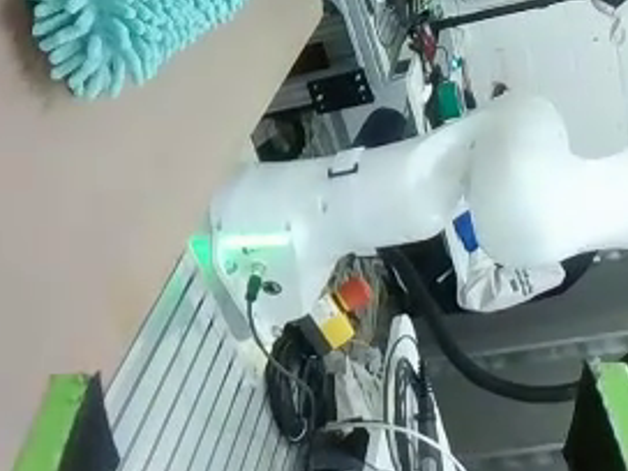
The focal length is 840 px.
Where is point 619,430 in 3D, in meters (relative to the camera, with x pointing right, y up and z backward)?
(0.044, -0.029, -0.114)

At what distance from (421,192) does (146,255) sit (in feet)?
1.368

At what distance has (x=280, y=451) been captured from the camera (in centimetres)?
102.2

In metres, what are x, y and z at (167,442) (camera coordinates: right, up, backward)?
(-0.138, -0.196, -0.771)

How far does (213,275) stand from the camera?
0.905 metres

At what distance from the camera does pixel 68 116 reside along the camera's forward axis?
0.456 m

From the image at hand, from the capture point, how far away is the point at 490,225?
32.31 inches

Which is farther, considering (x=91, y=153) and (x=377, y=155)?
(x=377, y=155)

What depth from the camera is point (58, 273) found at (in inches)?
17.01

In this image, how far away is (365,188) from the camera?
88.1 cm

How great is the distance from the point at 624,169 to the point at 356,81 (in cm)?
128.8

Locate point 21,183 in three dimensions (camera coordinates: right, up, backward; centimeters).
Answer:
(-15.0, 2.5, -41.2)

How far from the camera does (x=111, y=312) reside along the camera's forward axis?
0.474 meters

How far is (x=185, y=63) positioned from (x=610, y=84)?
287.8 cm

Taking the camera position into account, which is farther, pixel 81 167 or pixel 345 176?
pixel 345 176

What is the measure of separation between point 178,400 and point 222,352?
11.6cm

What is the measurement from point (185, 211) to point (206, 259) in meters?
0.325

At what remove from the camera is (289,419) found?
1039 millimetres

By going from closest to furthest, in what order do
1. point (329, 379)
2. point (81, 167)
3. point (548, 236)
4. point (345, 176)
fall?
1. point (81, 167)
2. point (548, 236)
3. point (345, 176)
4. point (329, 379)

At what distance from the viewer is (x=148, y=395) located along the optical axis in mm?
753

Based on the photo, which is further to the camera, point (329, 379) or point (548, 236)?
point (329, 379)

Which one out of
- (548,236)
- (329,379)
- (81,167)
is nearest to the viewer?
(81,167)

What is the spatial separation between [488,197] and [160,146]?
0.382 metres
